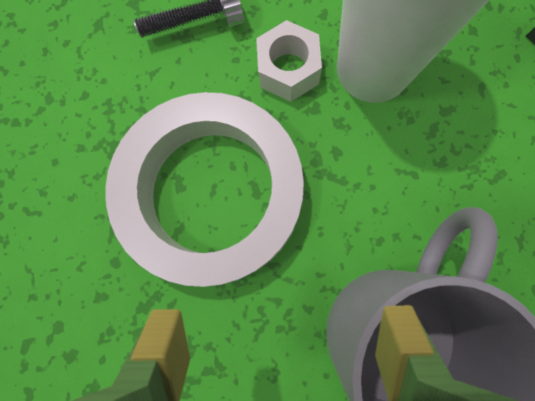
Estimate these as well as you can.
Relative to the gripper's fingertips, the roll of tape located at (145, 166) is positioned 7.9 centimeters to the left, 1.3 centimeters up and 11.1 centimeters forward.
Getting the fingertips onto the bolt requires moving 5.8 centimeters to the left, 9.1 centimeters up and 17.2 centimeters forward.
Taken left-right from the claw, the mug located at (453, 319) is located 9.7 centimeters to the right.
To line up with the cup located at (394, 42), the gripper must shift right.
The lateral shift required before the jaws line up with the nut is 0.9 centimeters to the right.
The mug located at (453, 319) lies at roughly 19.3 centimeters from the camera.
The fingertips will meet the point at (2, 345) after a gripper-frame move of 16.4 centimeters to the left, 8.1 centimeters down and 6.5 centimeters forward.
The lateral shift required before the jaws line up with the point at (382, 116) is 6.7 centimeters to the right.
